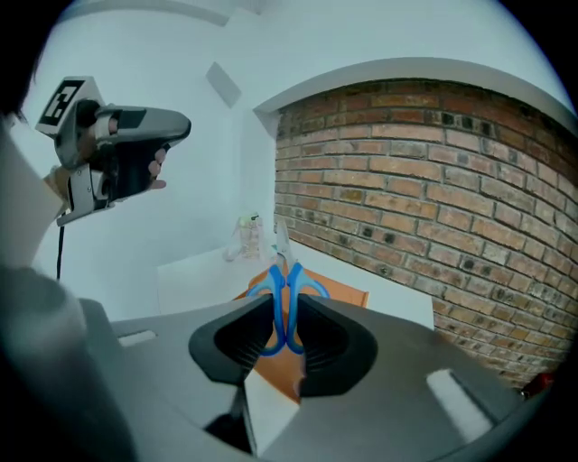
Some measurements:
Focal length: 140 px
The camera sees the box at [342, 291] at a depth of 28 cm.
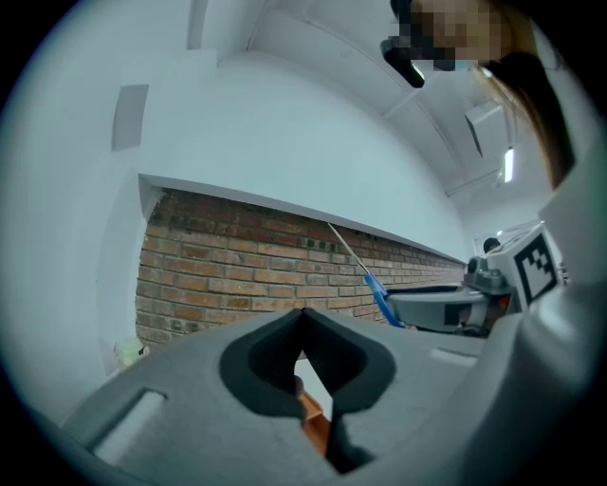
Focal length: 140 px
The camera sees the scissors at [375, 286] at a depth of 14 cm.
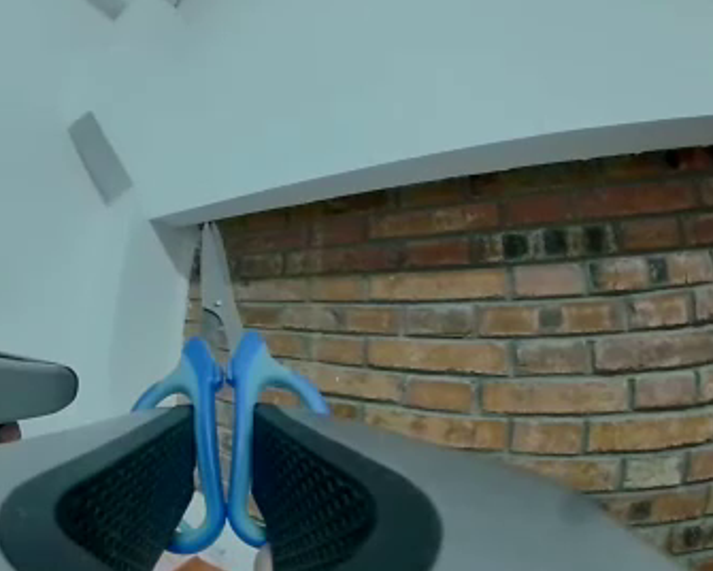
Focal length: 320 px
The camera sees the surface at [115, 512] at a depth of 6 cm.
